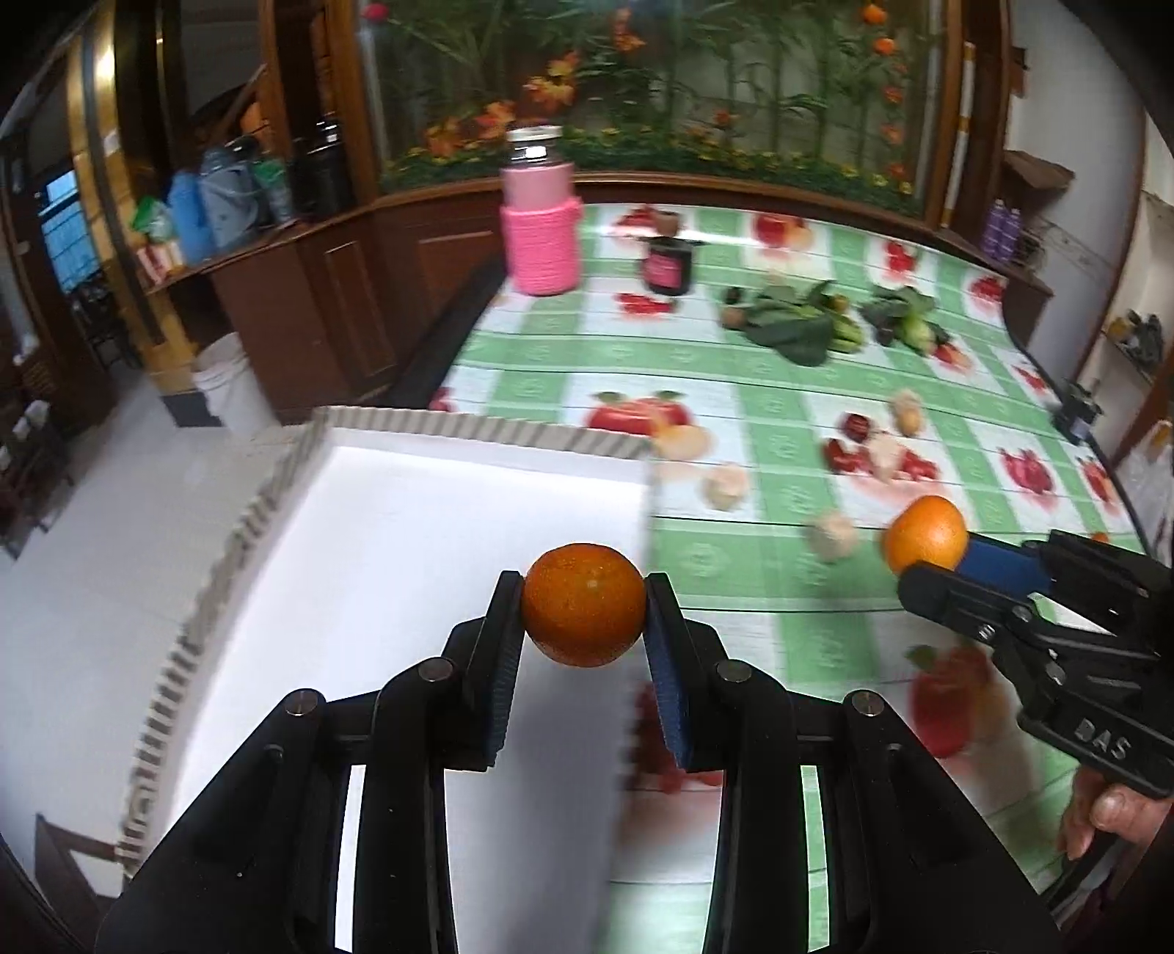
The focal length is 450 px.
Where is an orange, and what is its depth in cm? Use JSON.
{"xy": [584, 615], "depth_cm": 10.2}
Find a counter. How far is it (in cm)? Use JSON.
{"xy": [734, 412], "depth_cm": 32.8}
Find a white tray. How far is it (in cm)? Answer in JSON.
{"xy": [410, 529], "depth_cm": 24.9}
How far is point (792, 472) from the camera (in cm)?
28.7
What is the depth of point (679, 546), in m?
0.252
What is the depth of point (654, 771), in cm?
17.0
